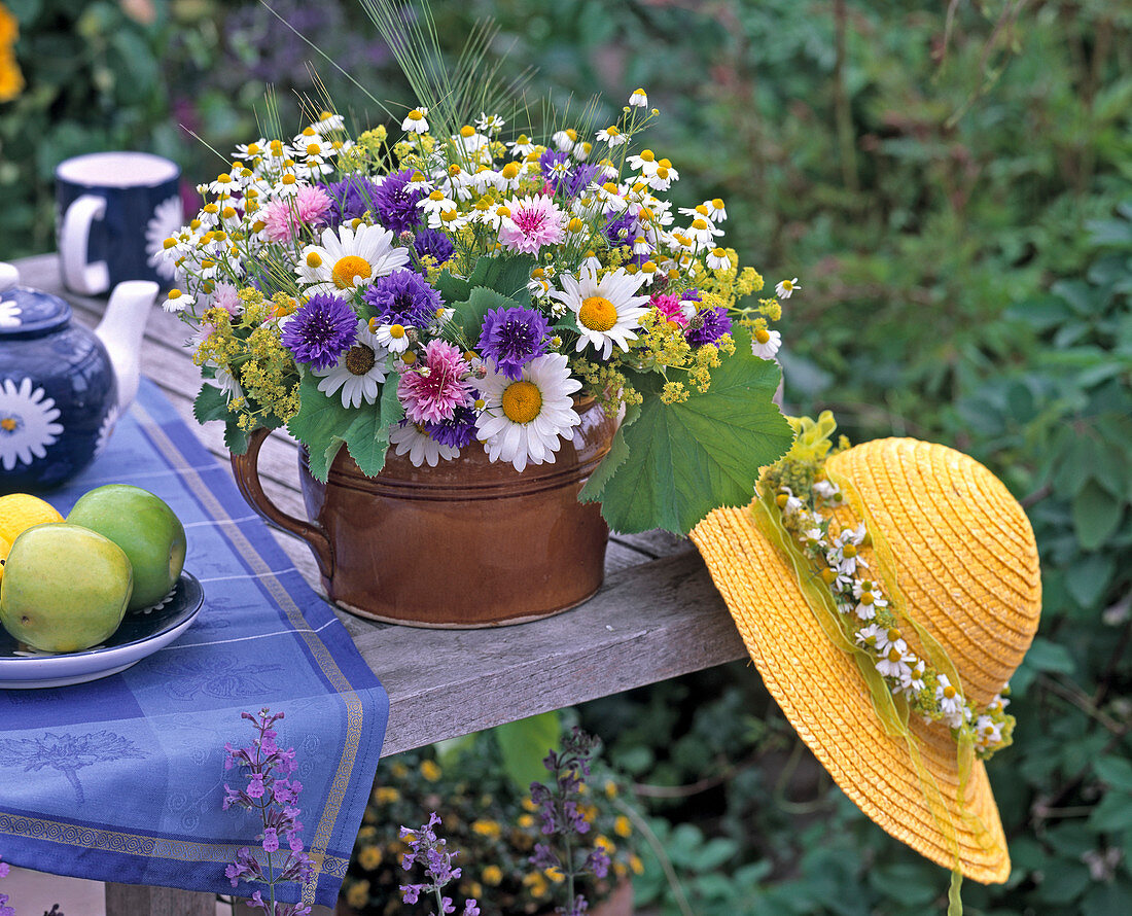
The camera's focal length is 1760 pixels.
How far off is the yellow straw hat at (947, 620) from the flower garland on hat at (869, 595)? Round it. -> Just about 6 cm.
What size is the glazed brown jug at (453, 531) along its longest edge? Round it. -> Estimated 21 cm.
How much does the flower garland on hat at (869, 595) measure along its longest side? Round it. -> 23 cm, roughly.
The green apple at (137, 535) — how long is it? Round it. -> 7 cm or so.
